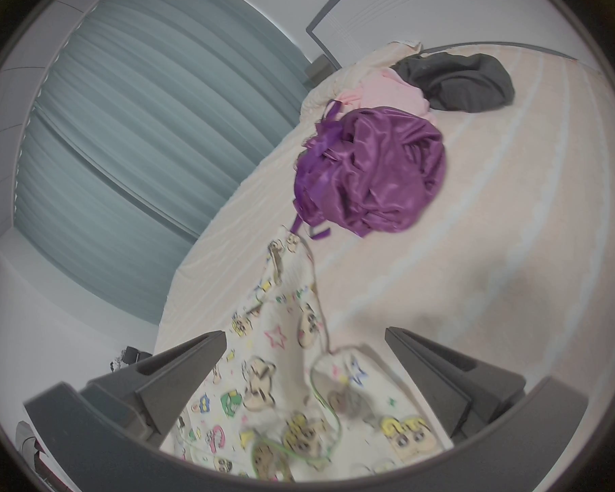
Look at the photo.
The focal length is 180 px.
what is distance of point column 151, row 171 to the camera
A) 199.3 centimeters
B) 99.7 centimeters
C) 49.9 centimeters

B) 99.7 centimeters

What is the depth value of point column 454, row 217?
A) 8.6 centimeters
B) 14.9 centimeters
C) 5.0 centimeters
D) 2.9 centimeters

B) 14.9 centimeters

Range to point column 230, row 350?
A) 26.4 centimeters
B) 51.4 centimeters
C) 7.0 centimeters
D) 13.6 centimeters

A) 26.4 centimeters

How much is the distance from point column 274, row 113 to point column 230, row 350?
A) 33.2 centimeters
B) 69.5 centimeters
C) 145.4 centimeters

C) 145.4 centimeters

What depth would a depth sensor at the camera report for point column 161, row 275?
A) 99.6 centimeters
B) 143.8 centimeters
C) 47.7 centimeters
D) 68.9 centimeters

B) 143.8 centimeters

